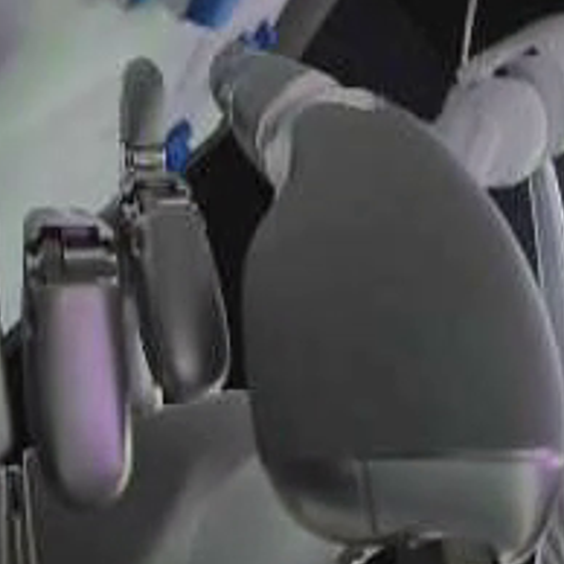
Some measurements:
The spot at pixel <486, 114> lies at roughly 30.1 cm from the camera.
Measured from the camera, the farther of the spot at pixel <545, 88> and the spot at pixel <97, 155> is the spot at pixel <545, 88>.
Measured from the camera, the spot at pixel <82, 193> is 24.2 cm away.
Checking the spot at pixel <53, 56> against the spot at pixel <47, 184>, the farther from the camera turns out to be the spot at pixel <47, 184>.
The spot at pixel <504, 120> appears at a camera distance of 30.2 cm.
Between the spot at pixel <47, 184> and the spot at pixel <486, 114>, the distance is 33.7 cm.
